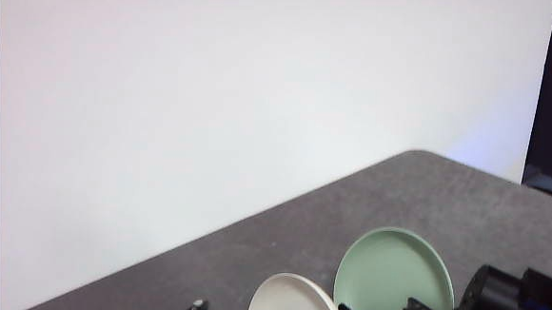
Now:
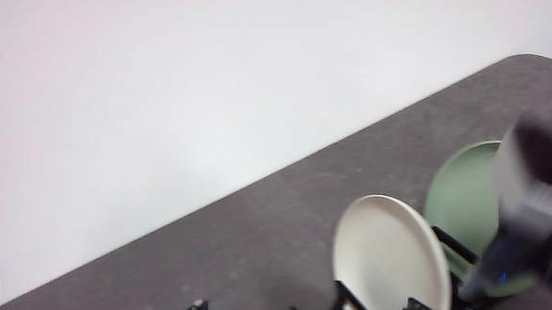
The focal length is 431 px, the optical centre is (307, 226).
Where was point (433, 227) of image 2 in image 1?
[340, 305]
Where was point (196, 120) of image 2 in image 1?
[109, 187]
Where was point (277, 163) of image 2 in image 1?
[192, 233]
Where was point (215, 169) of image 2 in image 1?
[125, 237]
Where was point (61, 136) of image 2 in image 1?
out of view
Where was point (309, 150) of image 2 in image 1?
[226, 222]
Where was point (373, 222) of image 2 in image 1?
[285, 300]
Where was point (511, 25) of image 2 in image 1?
[409, 124]
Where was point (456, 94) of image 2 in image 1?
[363, 180]
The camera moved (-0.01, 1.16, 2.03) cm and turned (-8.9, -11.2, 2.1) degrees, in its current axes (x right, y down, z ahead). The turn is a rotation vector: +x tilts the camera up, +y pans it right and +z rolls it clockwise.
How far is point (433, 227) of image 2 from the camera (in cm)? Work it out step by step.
In image 1: (340, 305)
Lens distortion: small
Without the rotation = (340, 305) rotated by (8.9, 11.2, -2.1) degrees = (428, 236)
Parallax in y = 236 - 227 = 9 px, too small to triangulate
Depth: about 60.4 cm
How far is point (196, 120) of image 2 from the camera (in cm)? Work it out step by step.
In image 1: (109, 187)
Lens distortion: small
Without the rotation = (109, 187) rotated by (8.9, 11.2, -2.1) degrees = (198, 128)
Parallax in y = 128 - 120 = 8 px, too small to triangulate
Depth: about 80.5 cm
